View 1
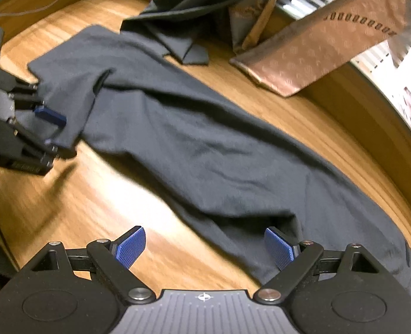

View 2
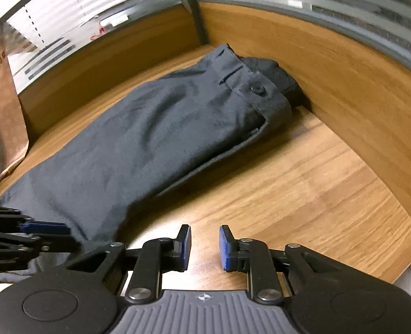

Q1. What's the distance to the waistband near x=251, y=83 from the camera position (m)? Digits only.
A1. 0.228

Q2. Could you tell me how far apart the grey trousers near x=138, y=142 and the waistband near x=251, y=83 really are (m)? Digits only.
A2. 0.151

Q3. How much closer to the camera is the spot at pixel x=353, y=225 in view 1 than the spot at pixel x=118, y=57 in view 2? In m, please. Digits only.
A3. 0.146

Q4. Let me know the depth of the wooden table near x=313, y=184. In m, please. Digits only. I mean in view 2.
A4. 0.193

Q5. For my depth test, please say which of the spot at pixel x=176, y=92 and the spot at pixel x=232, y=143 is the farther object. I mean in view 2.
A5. spot at pixel x=176, y=92

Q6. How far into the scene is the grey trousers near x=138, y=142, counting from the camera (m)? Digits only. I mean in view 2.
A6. 0.263

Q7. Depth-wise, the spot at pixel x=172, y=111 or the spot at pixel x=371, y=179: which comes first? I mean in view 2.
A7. spot at pixel x=371, y=179

